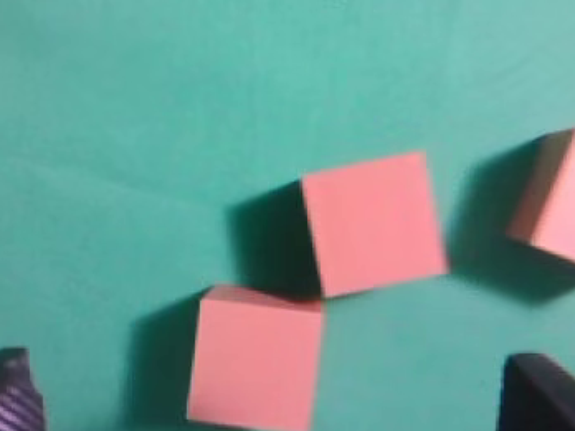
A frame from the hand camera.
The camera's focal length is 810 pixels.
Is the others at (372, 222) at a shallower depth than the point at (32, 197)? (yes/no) Yes.
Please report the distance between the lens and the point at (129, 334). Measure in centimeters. 23.4 centimeters from the camera.
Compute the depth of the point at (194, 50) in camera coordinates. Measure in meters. Close to 0.228 meters.
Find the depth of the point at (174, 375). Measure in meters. Depth: 0.235 meters.
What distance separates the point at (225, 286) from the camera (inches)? The depth is 9.1 inches.
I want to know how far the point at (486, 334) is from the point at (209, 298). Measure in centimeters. I'd say 8.0 centimeters.
